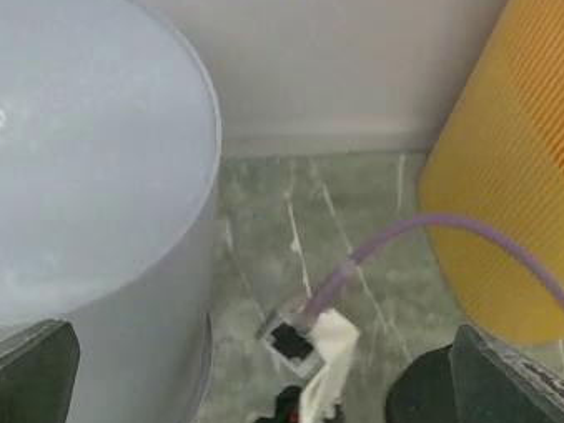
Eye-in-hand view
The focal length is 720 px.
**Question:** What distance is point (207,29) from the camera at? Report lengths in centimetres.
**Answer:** That's 55 centimetres.

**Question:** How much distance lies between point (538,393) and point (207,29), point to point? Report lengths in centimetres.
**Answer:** 48 centimetres or so.

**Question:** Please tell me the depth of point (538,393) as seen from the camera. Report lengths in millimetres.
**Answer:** I'd estimate 104 millimetres.

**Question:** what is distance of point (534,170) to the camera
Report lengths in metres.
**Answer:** 0.48 metres from the camera.

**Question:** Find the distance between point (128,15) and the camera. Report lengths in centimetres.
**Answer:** 34 centimetres from the camera.

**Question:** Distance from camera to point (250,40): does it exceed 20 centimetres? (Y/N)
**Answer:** Y

